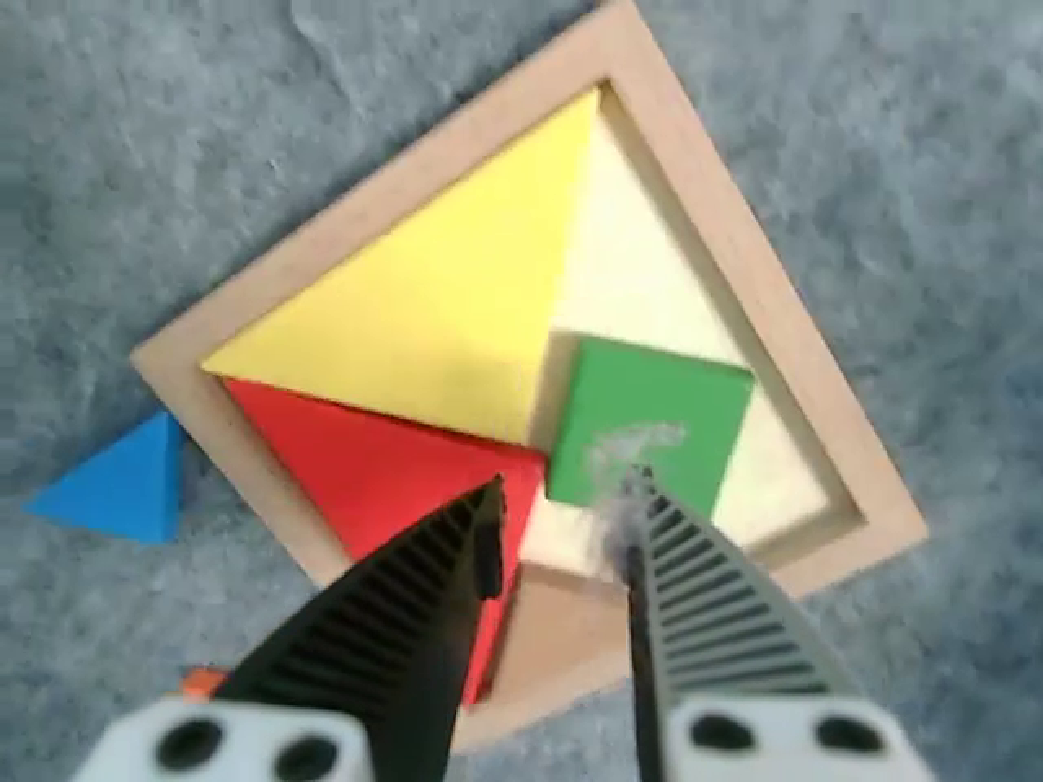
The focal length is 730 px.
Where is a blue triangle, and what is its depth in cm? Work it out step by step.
Position in the image: (123, 486)
Edges: (93, 454), (154, 543)
Span in pixels = √((154 - 93)² + (543 - 454)²) = 108 px
Physical span ≈ 2.4 cm
Distance = focal length × physical span / span in pixels = 730 × 2.4 / 108 = 16.2 cm
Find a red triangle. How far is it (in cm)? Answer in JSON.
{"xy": [367, 465], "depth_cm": 15.7}
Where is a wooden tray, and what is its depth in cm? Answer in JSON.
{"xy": [770, 311], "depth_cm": 14.0}
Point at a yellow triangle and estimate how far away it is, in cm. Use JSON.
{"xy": [442, 311], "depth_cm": 14.4}
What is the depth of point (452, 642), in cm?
10.8
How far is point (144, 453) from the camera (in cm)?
16.1
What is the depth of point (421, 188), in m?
0.136
